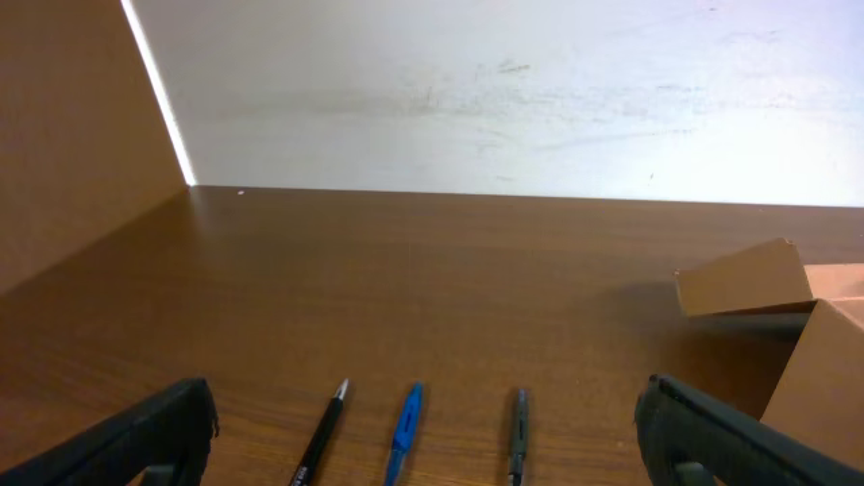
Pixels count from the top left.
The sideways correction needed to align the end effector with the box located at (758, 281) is twenty-one centimetres right.
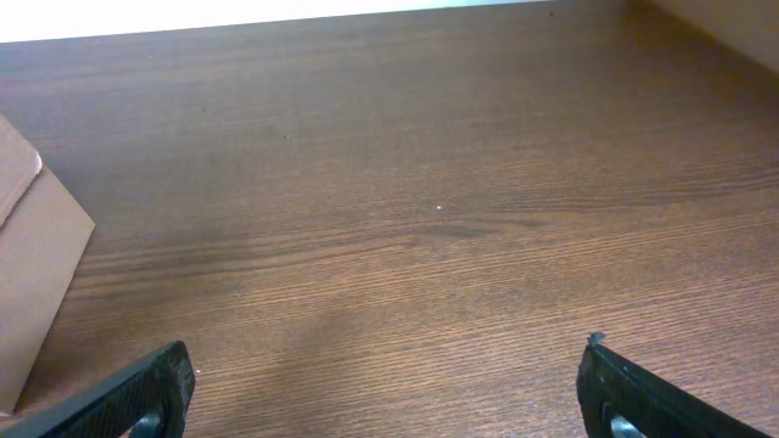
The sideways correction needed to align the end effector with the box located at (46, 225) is twenty-one centimetres left.
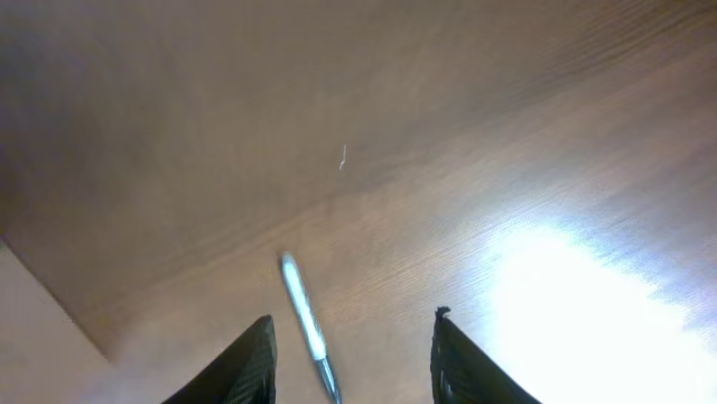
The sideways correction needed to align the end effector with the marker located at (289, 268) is six centimetres left.
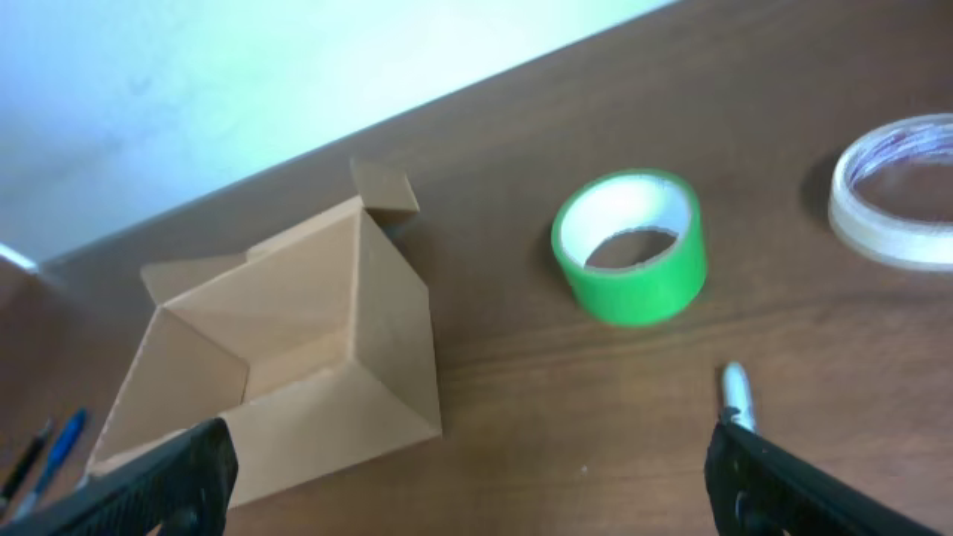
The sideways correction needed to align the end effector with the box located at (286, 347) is seventeen centimetres left.
